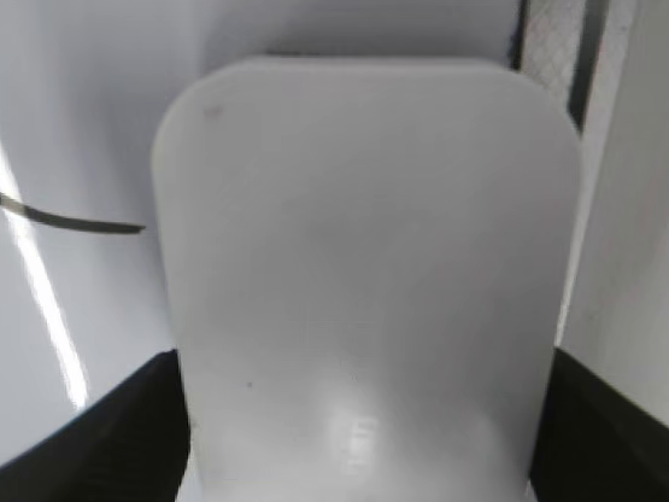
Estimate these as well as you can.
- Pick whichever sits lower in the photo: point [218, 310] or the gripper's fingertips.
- the gripper's fingertips
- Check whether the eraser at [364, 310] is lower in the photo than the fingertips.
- no
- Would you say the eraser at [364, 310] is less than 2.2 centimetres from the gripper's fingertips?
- no
